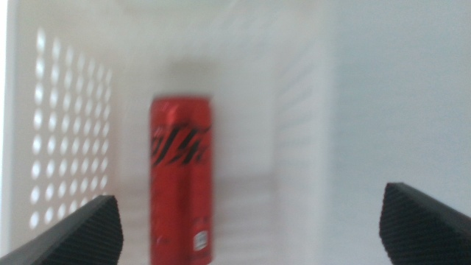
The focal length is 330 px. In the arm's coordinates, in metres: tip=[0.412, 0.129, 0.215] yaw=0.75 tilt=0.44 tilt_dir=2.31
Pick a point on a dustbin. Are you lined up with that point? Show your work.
Dustbin: pixel (59, 148)
Going straight down, the gripper lands at: (243, 176)
Gap right in the picture ≈ -0.124 m
Gap up in the picture ≈ 0.031 m
Picture right, in the arm's axes = (cos(yaw), sin(yaw)) = (cos(0.75), sin(0.75)) = (0.732, 0.682)
Picture up, in the arm's axes = (-sin(yaw), cos(yaw)) = (-0.682, 0.732)
Move = gap right × picture right + gap up × picture up = -0.124 × (0.732, 0.682) + 0.031 × (-0.682, 0.732) = (-0.112, -0.062) m
Goal = tip + move = (0.412, 0.129) + (-0.112, -0.062) = (0.300, 0.067) m
Distance to move = √((-0.112)² + (-0.062)²) = 0.128 m
Lined up (within 0.02 m)? 0.128 ≥ 0.02, so no
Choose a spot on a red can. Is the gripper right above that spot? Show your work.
Red can: pixel (180, 180)
Going straight down, the gripper lands at: (243, 176)
Gap right in the picture ≈ -0.050 m
Gap up in the picture ≈ 0.002 m
Picture right, in the arm's axes = (cos(yaw), sin(yaw)) = (cos(0.75), sin(0.75)) = (0.732, 0.682)
Picture up, in the arm's axes = (-sin(yaw), cos(yaw)) = (-0.682, 0.732)
Move = gap right × picture right + gap up × picture up = -0.050 × (0.732, 0.682) + 0.002 × (-0.682, 0.732) = (-0.038, -0.033) m
Goal = tip + move = (0.412, 0.129) + (-0.038, -0.033) = (0.374, 0.096) m
Distance to move = √((-0.038)² + (-0.033)²) = 0.050 m
Lined up (within 0.02 m)? 0.050 ≥ 0.02, so no
